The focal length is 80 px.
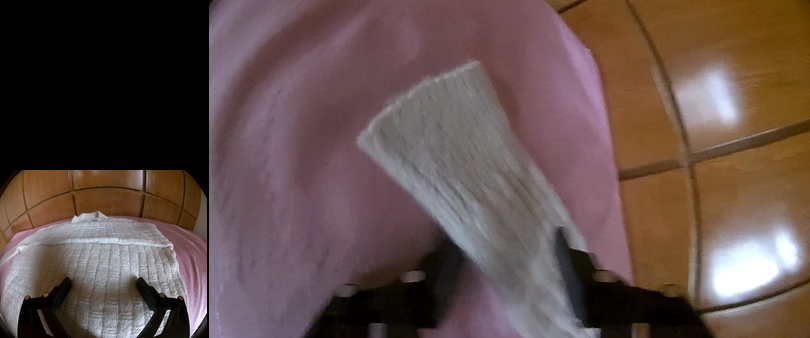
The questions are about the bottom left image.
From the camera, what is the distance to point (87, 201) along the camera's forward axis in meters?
0.370

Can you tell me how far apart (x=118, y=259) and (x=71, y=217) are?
447 mm

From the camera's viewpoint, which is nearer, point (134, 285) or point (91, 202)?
point (134, 285)

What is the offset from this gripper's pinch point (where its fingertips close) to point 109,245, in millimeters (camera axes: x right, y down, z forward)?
(13, -60, 41)

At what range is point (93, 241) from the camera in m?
0.178

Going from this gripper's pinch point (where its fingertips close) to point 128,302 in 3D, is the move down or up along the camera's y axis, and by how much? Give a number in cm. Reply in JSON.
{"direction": "down", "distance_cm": 2.7}

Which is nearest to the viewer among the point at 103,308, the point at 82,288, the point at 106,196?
the point at 103,308

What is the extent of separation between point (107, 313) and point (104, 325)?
0.73 inches

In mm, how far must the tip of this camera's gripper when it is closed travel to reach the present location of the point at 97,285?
18

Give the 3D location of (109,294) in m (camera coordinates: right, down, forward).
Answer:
(0.010, 0.055, 0.106)

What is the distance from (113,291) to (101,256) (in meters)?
0.070

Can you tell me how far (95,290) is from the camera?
0.111m

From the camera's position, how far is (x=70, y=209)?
39.9 cm

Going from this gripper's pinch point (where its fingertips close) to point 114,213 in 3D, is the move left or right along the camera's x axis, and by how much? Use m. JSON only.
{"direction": "right", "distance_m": 0.068}

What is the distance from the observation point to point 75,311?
8.7cm

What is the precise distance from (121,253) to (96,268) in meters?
0.059

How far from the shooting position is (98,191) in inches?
12.83

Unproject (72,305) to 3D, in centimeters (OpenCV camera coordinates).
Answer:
(-4.3, 7.1, 9.3)

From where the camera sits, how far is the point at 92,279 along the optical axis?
0.402ft

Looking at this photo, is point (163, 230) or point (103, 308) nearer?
point (103, 308)

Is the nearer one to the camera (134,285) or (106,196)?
(134,285)

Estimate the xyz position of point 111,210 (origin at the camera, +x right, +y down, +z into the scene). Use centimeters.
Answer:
(5.1, -27.4, 41.8)

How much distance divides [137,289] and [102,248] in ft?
0.336

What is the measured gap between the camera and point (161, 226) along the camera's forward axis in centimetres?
33.2

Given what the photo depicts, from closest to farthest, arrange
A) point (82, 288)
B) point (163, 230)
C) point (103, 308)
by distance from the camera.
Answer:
1. point (103, 308)
2. point (82, 288)
3. point (163, 230)

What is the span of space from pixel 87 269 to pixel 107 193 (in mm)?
425

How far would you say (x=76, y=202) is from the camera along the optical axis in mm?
369
